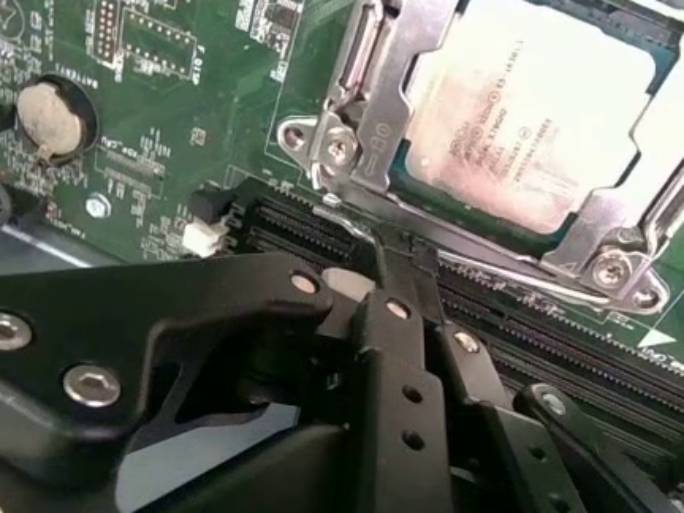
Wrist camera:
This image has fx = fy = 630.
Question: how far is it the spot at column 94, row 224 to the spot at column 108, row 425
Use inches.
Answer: Around 5.5 in, point to point.

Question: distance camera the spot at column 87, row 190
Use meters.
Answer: Approximately 0.189 m.

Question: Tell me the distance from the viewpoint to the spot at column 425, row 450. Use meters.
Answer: Its depth is about 0.080 m.

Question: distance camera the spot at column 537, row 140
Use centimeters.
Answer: About 13.3 cm.

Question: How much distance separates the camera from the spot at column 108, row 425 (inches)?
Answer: The camera is 2.6 in from the spot at column 108, row 425.

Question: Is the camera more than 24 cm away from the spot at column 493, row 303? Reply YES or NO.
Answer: NO

